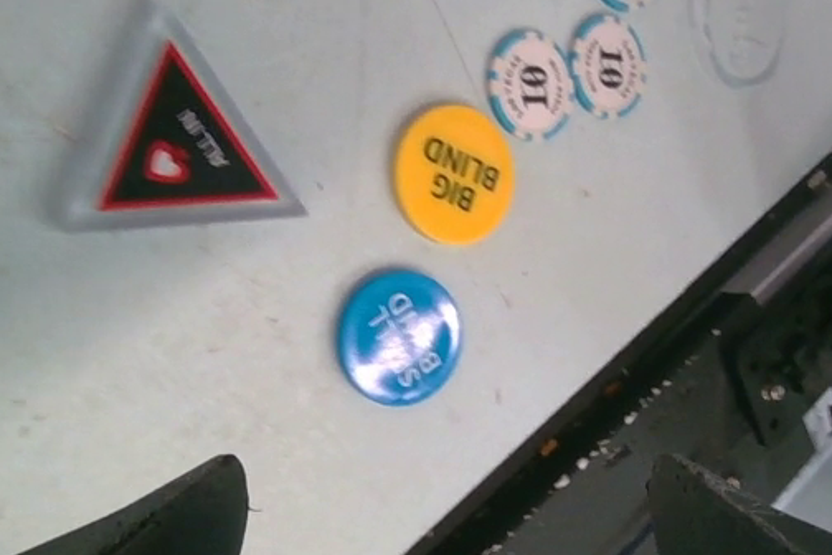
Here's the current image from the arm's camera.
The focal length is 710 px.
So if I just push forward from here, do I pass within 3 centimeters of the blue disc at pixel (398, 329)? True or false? False.
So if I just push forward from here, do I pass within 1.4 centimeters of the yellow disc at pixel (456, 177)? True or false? False.
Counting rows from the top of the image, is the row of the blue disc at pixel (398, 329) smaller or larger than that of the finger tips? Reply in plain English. The row number is smaller for the blue disc at pixel (398, 329).
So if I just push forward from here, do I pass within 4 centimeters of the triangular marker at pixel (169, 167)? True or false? False.
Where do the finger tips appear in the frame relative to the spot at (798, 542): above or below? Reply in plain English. The finger tips appear above the spot at (798, 542) in the frame.
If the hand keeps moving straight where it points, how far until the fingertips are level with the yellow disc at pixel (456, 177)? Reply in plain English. 14.4 centimeters along the approach axis.
